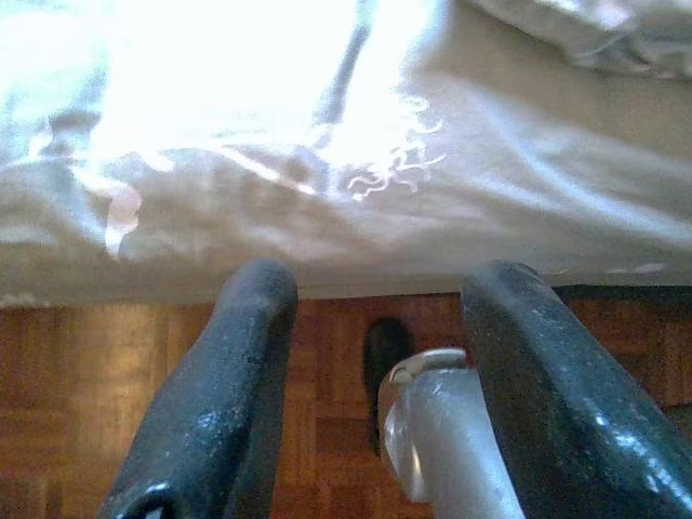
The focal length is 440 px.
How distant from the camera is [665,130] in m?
0.218

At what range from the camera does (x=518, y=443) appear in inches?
2.97

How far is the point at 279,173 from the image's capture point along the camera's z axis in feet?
0.772

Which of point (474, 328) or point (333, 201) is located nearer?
point (474, 328)

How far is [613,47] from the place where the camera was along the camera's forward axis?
0.201 m

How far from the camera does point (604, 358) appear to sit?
6.3 centimetres

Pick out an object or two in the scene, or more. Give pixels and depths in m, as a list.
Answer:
- parquet floor (65, 369): 0.672 m

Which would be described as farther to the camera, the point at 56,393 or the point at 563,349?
the point at 56,393

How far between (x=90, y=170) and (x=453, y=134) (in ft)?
0.646

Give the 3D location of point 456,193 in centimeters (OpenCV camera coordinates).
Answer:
(5.8, -3.7, 23.3)

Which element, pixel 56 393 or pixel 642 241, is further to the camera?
pixel 56 393

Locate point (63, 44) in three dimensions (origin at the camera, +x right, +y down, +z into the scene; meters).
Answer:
(-0.156, -0.121, 0.240)

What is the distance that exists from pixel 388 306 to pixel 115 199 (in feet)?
1.519

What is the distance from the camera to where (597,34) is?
0.195 metres

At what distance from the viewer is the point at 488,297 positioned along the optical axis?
0.089 meters

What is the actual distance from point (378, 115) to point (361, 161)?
26 millimetres

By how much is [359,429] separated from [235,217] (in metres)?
0.508

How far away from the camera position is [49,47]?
240 millimetres
